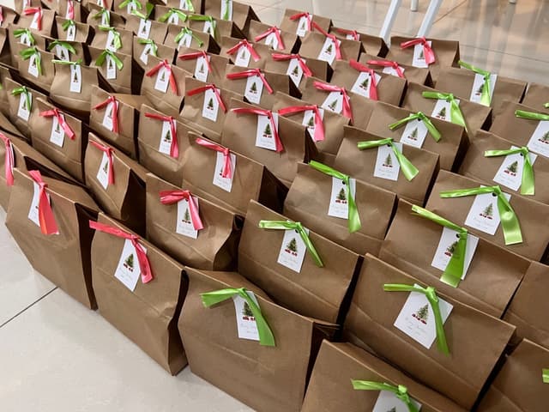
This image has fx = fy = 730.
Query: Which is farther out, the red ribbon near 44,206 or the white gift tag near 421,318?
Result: the red ribbon
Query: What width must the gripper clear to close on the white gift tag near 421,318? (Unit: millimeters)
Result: 56 millimeters
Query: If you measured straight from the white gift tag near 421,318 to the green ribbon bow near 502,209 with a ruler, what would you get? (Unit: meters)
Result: 0.205 meters
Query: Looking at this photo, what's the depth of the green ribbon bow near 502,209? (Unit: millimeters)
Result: 1016 millimeters
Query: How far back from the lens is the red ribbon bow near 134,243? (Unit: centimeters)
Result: 107.1 centimeters
